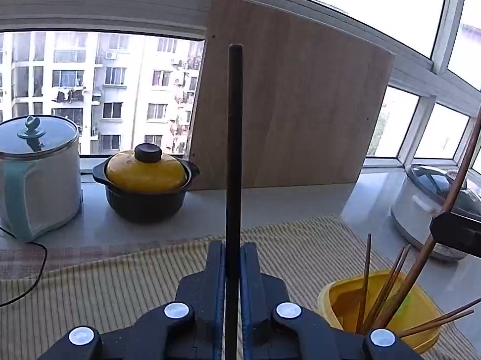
How far does the yellow lid at column 147, row 170 extend at its longest? A rough figure will do. Use a full sentence.
The longest visible dimension of the yellow lid at column 147, row 170 is 14 cm.
Say which is nearer to the lens: the yellow lid at column 147, row 170 or the yellow tub at column 422, row 304. Use a full sentence.
Between the yellow lid at column 147, row 170 and the yellow tub at column 422, row 304, the one that comes first in depth is the yellow tub.
Guess how far the striped cloth at column 317, row 248 is from the lens. A rough figure will do. Use a full sentence.
From the lens, the striped cloth at column 317, row 248 is about 56 cm away.
